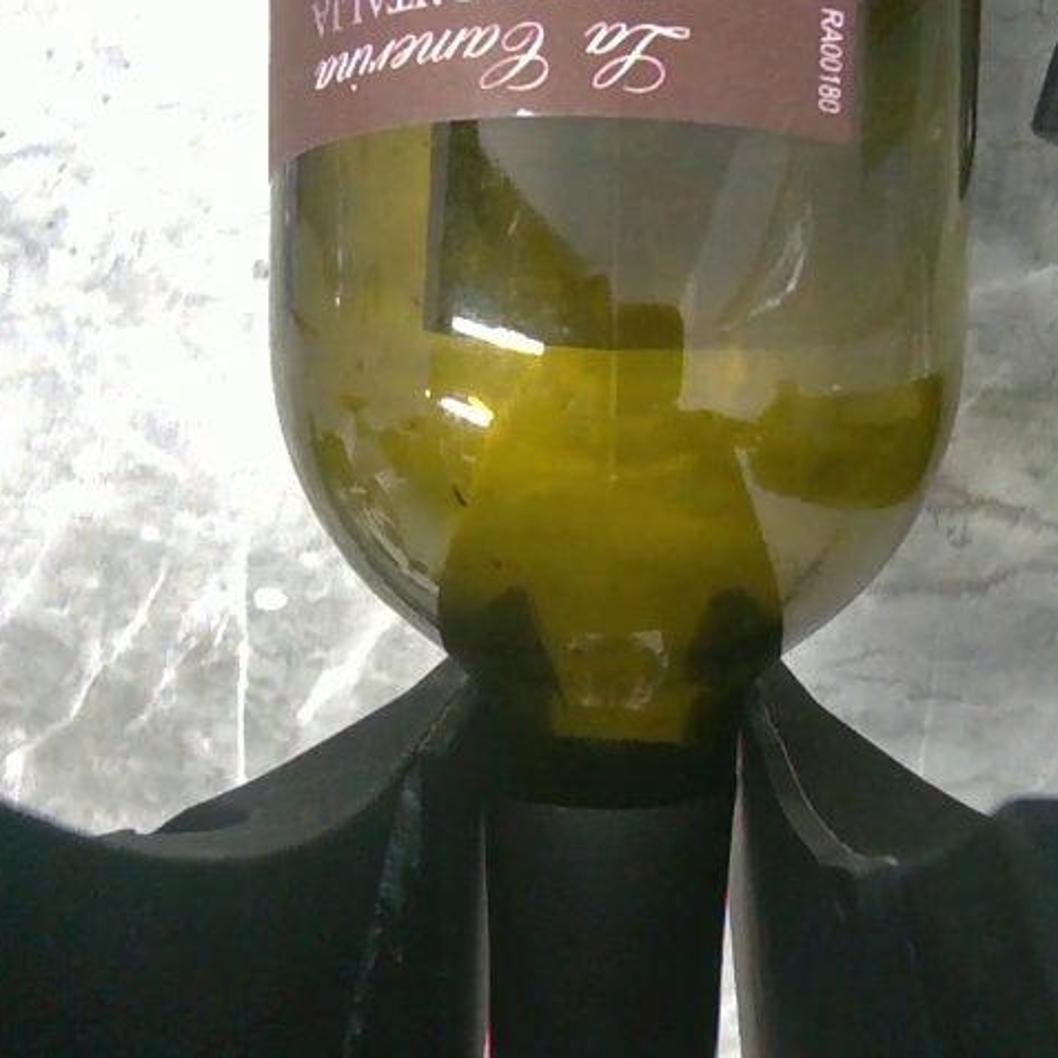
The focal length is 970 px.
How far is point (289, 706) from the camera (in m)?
0.24
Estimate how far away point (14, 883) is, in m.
0.04
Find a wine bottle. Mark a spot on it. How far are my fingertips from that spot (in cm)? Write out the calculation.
Where the fingertips would meet: pixel (621, 642), depth ≈ 14.9 cm
Wine bottle: pixel (624, 287), depth ≈ 7.8 cm
Forward = object depth − fingertip depth = 7.8 − 14.9 = -7.1 cm
Right of the fingertips ≈ 0.3 cm
Down from the fingertips ≈ -3.8 cm
Total distance = √(forward² + right² + down²) = √((-7.1)² + 0.3² + (-3.8)²) = 8.1 cm
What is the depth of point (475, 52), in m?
0.07
